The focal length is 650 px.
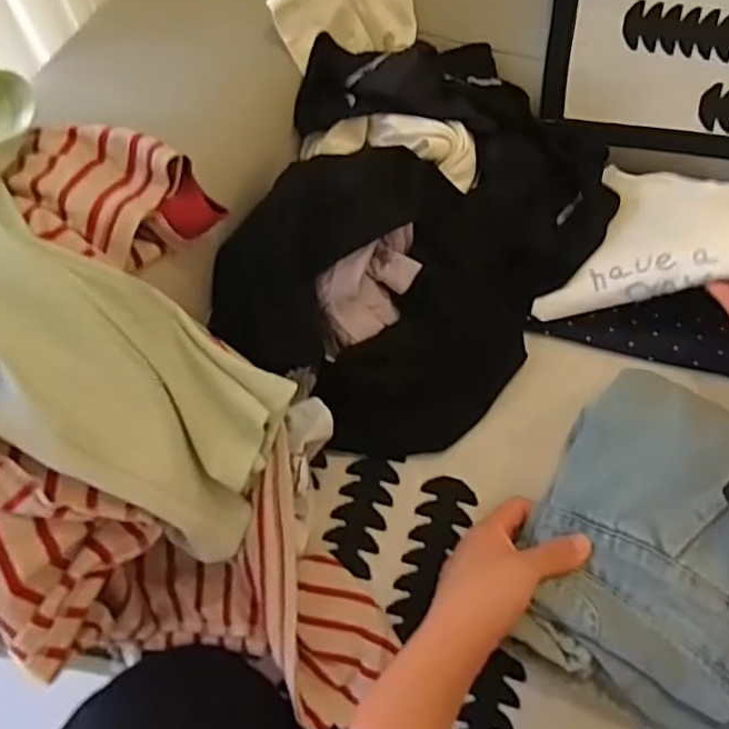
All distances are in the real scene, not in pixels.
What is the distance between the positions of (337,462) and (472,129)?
0.314 metres

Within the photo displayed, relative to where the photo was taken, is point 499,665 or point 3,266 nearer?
point 3,266

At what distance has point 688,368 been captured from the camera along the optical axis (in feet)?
1.692

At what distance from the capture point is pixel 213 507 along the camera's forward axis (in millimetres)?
481

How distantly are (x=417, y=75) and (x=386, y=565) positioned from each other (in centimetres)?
39.7

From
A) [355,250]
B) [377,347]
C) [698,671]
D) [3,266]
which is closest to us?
[3,266]

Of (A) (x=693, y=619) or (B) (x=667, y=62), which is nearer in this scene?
(A) (x=693, y=619)

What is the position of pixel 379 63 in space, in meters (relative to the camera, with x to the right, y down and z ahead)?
(0.016, -0.267, 0.544)

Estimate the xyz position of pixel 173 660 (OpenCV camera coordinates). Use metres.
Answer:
(-0.120, 0.191, 0.493)

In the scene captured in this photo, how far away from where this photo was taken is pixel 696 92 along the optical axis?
57.4 cm

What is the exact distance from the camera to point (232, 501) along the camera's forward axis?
0.489m

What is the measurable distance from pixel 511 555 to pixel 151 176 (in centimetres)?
34.4

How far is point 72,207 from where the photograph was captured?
413 mm

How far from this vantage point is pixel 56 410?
1.218 ft

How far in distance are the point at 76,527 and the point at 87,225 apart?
6.86 inches

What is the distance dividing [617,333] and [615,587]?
20.4 cm

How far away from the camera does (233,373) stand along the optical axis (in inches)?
17.22

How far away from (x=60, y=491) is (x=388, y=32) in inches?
19.40

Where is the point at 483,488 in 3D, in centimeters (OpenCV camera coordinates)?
(9.7, 9.1, 51.1)

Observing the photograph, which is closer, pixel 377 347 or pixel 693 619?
pixel 693 619

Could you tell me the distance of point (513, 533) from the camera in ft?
1.570

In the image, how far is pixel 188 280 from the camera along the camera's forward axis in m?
0.489

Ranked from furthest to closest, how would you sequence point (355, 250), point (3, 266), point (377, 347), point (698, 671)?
point (377, 347), point (355, 250), point (698, 671), point (3, 266)
